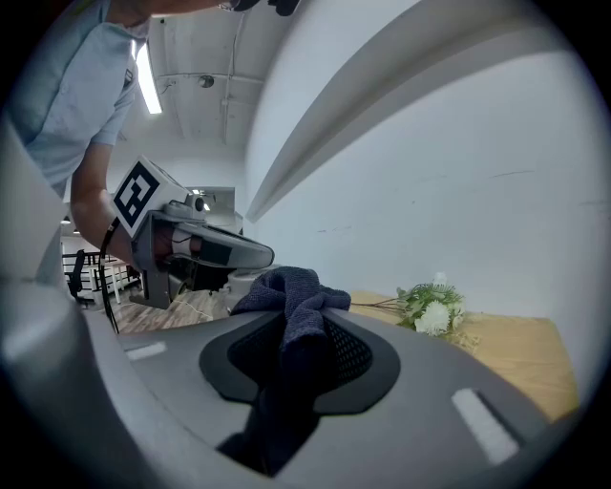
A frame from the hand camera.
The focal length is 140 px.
Does the gap between the lens and point (326, 327) exceed 20 centimetres?
=> No.
From where this photo was taken, how far away is point (375, 244)? In cm, please.
=> Around 47 centimetres.
what is distance of point (252, 211) to the camera
In cm, please.
=> Around 223 centimetres.
Tell me the distance from the viewpoint to point (388, 302). In cm, please.
=> Around 39 centimetres.
